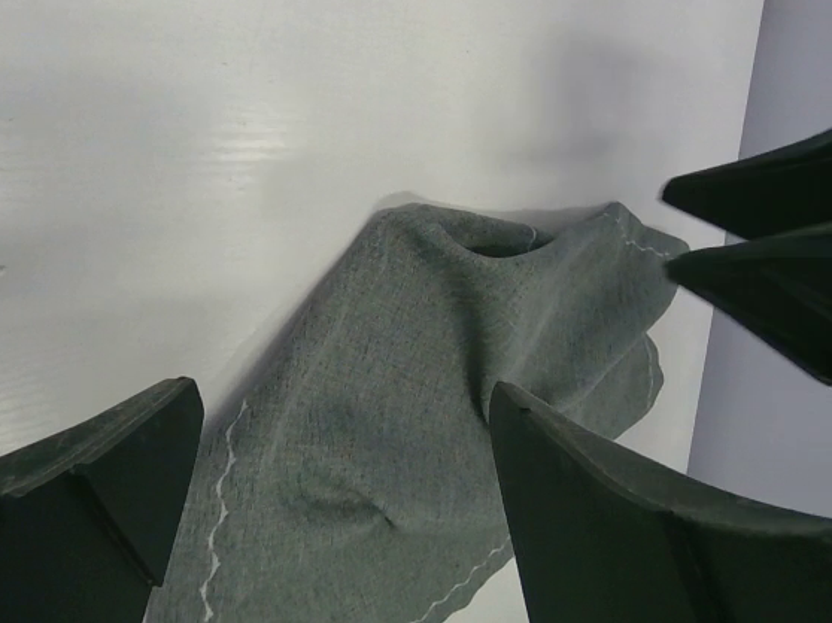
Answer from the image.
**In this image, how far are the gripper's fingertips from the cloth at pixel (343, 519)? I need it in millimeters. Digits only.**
175

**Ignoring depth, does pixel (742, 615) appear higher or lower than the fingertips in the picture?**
lower

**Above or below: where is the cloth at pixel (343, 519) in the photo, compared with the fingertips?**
below

